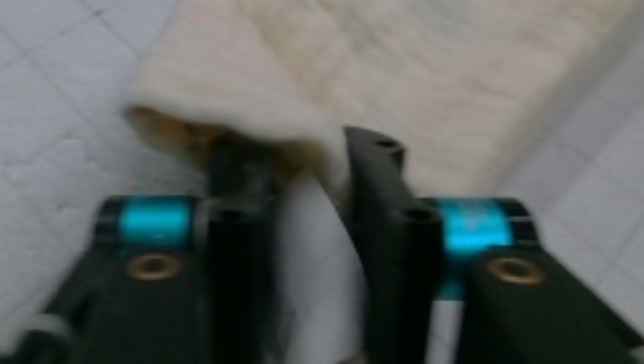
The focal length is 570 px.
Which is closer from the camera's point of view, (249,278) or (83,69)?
(249,278)

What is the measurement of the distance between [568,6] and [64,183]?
5.43 inches

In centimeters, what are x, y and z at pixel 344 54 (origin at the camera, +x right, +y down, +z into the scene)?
(0.4, -2.4, 10.8)

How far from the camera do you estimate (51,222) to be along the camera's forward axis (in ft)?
0.35

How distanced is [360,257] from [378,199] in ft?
0.03

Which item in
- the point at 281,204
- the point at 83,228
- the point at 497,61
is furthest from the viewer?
the point at 497,61

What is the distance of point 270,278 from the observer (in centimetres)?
8.1

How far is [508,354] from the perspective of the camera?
2.37 inches

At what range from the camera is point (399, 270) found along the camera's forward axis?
0.242 ft

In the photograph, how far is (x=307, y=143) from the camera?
86 mm

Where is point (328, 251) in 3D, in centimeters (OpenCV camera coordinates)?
(0.1, 1.0, 8.3)

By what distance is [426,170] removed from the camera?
0.10 m

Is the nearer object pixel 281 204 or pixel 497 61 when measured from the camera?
pixel 281 204

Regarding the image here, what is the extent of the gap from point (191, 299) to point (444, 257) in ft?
0.11

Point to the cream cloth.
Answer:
(426,19)

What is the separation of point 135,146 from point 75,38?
0.03m

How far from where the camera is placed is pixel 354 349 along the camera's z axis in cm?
7.8

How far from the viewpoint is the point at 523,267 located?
2.85 inches
